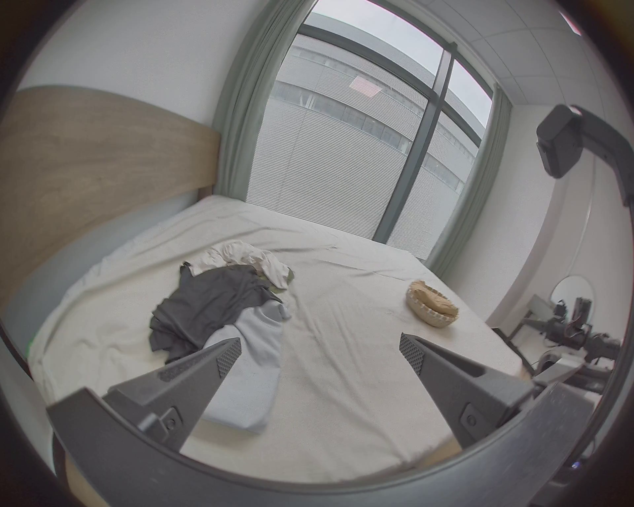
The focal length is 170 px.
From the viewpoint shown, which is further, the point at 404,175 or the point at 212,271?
the point at 404,175

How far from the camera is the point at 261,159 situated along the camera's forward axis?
4.136 ft

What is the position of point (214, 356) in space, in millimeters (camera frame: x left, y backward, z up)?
(47, -64, -47)

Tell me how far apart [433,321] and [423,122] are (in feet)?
5.92

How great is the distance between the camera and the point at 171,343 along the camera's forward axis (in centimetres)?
22.3

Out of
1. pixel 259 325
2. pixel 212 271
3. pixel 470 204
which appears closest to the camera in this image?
pixel 259 325

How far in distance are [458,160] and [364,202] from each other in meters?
1.24

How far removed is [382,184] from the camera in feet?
5.04

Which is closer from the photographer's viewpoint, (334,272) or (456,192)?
(334,272)

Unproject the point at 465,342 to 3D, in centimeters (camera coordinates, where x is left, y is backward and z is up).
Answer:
(-66.1, -55.6, -39.4)

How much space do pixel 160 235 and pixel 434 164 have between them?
2168mm

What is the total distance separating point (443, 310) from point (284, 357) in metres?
0.62

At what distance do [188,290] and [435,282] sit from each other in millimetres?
1486

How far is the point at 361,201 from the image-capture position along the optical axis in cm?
157.8

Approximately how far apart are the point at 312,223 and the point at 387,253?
2.169ft

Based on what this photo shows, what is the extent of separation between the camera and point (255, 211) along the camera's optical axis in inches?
45.15

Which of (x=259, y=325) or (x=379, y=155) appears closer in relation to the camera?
(x=259, y=325)

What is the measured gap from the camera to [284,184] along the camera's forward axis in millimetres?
1383

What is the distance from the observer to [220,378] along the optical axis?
0.217 feet

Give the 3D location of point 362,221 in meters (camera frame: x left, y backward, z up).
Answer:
(-0.456, -1.667, 0.330)

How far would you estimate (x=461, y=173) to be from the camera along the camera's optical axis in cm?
146.5

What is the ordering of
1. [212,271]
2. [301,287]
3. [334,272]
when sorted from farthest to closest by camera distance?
[334,272] > [301,287] > [212,271]

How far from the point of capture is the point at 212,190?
3.839 ft
